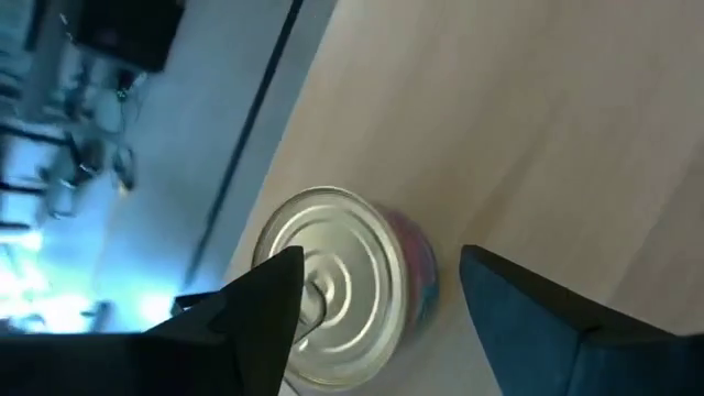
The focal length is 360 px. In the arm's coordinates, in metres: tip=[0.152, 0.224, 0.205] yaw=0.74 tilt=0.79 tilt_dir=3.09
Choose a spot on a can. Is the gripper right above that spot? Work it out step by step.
Can: pixel (370, 259)
Spot straight below the gripper: (464, 264)
Error right in the image ≈ -0.023 m
Error up in the image ≈ 0.002 m
Image right, in the arm's axes = (cos(yaw), sin(yaw)) = (cos(0.74), sin(0.74)) = (0.738, 0.674)
Image up, in the arm's axes = (-sin(yaw), cos(yaw)) = (-0.674, 0.738)
Move = error right · image right + error up · image up = -0.023 · (0.738, 0.674) + 0.002 · (-0.674, 0.738) = (-0.018, -0.014) m
Goal = tip + move = (0.152, 0.224) + (-0.018, -0.014) = (0.134, 0.210) m
Distance to move = √((-0.018)² + (-0.014)²) = 0.023 m
Lined up (within 0.02 m)? 0.023 ≥ 0.02, so no
